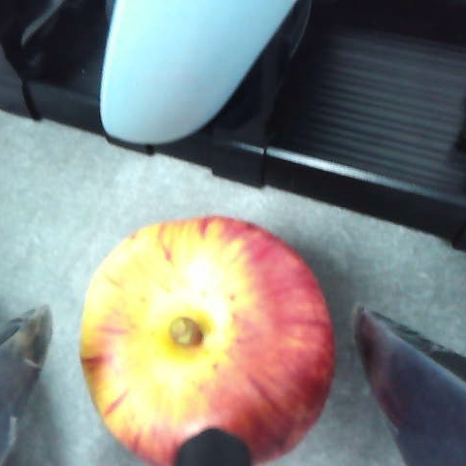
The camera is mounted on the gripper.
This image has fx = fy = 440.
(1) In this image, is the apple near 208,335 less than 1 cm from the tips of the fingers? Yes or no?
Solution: No.
